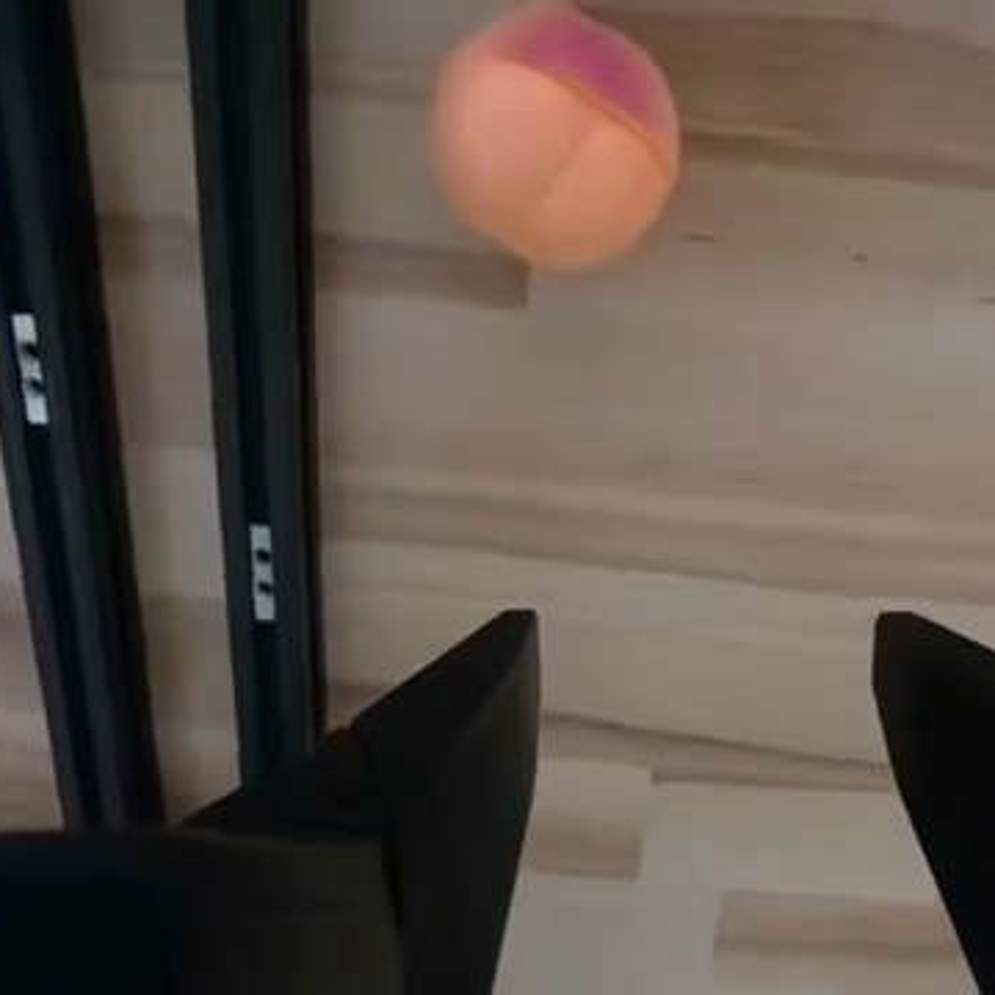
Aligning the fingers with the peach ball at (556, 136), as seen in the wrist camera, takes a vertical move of 6 cm up.
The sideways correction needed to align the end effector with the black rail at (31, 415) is 16 cm to the left.
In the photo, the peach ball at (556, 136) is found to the left of the gripper.
